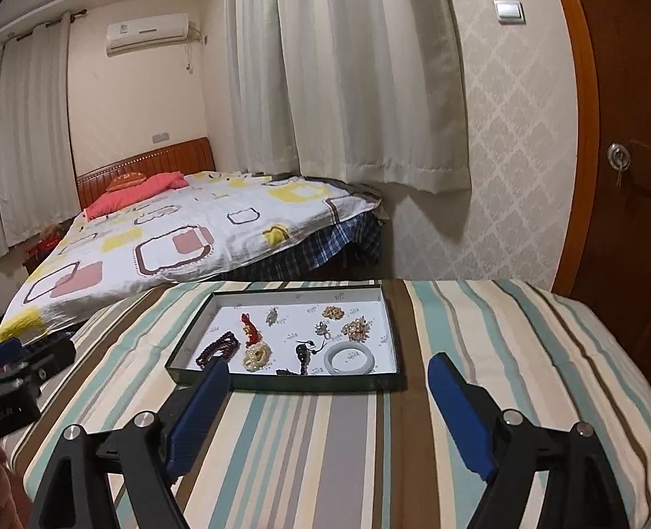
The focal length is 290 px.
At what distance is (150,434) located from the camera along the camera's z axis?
0.195 ft

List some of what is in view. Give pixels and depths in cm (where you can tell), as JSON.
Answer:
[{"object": "striped tablecloth", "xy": [336, 456], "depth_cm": 25.6}, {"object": "cord", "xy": [302, 353]}]

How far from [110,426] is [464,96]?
1109 mm

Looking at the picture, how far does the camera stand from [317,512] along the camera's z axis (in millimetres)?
197

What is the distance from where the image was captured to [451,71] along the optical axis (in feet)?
2.112

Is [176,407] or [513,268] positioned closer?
[176,407]

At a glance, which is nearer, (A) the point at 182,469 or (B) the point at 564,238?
(A) the point at 182,469

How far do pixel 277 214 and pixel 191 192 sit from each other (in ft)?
3.342

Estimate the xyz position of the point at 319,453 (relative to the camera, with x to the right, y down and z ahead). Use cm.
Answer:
(-0.6, 20.3, 26.1)

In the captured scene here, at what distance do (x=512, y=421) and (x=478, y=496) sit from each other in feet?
0.778

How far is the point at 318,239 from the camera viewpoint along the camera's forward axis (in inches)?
40.03

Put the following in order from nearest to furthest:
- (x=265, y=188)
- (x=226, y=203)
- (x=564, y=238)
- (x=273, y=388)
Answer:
(x=273, y=388) → (x=564, y=238) → (x=226, y=203) → (x=265, y=188)

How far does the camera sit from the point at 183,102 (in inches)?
88.02

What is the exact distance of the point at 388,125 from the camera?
35.44 inches

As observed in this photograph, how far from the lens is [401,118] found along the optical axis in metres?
0.823

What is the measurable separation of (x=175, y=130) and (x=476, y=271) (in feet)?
9.081

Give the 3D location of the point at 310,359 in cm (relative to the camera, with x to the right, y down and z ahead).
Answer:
(-2.2, 13.6, 39.6)

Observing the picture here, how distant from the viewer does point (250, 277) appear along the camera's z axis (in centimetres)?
88.3
